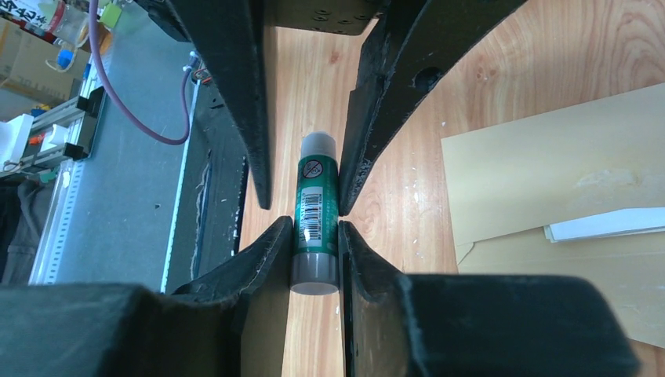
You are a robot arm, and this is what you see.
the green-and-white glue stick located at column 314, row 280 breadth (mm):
17
